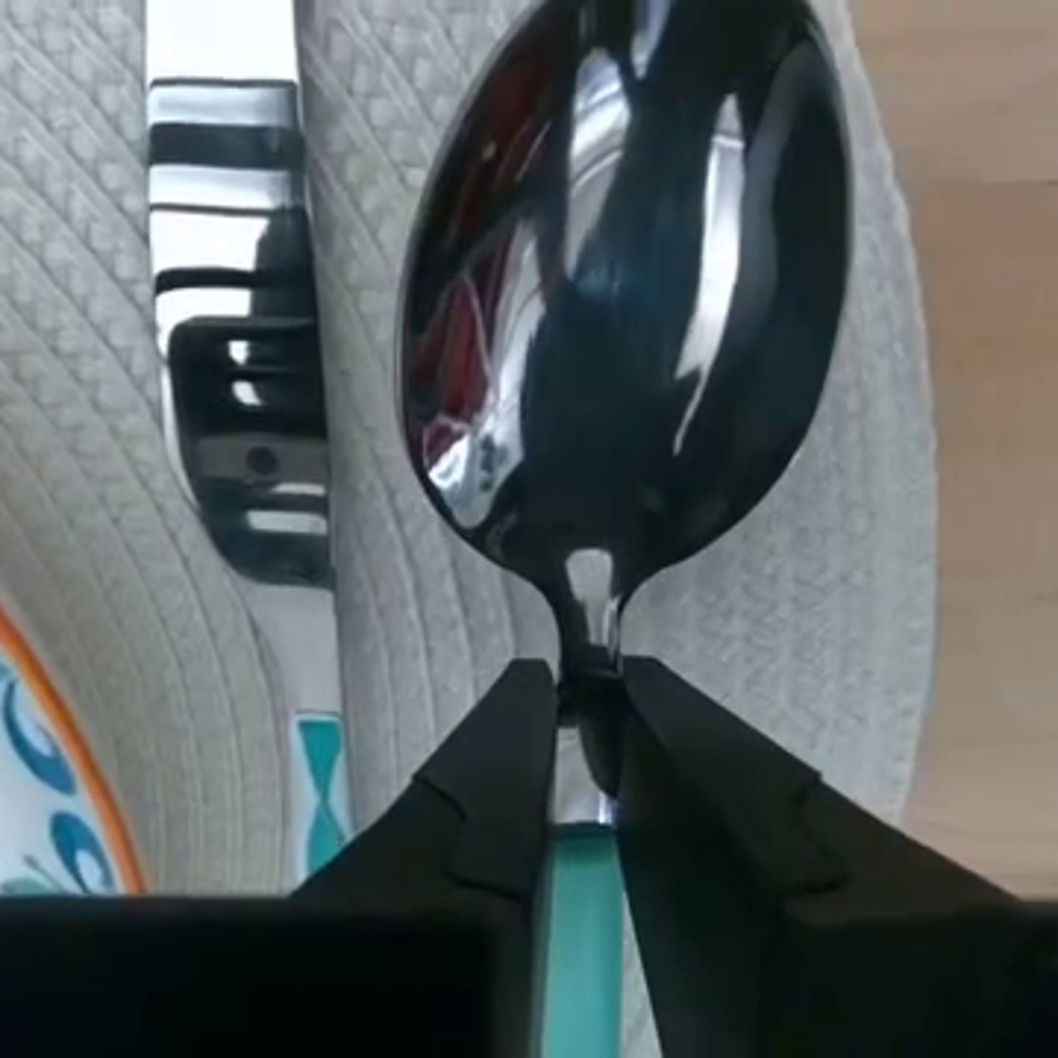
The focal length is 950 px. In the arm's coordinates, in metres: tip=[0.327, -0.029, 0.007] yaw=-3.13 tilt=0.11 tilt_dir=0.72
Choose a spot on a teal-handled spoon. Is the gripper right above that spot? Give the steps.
Teal-handled spoon: at (615, 280)
Spot straight below the gripper: (577, 660)
Gap right in the picture ≈ 0.001 m
Gap up in the picture ≈ 0.049 m
Picture right, in the arm's axes = (cos(yaw), sin(yaw)) = (cos(-3.13), sin(-3.13)) = (-1.000, -0.012)
Picture up, in the arm's axes = (-sin(yaw), cos(yaw)) = (0.012, -1.000)
Move = gap right × picture right + gap up × picture up = 0.001 × (-1.000, -0.012) + 0.049 × (0.012, -1.000) = (0.000, -0.049) m
New position = tip + move = (0.327, -0.029) + (0.000, -0.049) = (0.327, -0.078) m
Length of the move = √(0.000² + (-0.049)²) = 0.049 m
Lined up (within 0.02 m)? 0.049 ≥ 0.02, so no
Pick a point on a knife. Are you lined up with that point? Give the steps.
Knife: at (239, 324)
Spot straight below the gripper: (577, 660)
Gap right in the picture ≈ -0.038 m
Gap up in the picture ≈ 0.041 m
Picture right, in the arm's axes = (cos(yaw), sin(yaw)) = (cos(-3.13), sin(-3.13)) = (-1.000, -0.012)
Picture up, in the arm's axes = (-sin(yaw), cos(yaw)) = (0.012, -1.000)
Move = gap right × picture right + gap up × picture up = -0.038 × (-1.000, -0.012) + 0.041 × (0.012, -1.000) = (0.038, -0.041) m
New position = tip + move = (0.327, -0.029) + (0.038, -0.041) = (0.365, -0.070) m
Length of the move = √(0.038² + (-0.041)²) = 0.056 m
Lined up (within 0.02 m)? 0.056 ≥ 0.02, so no
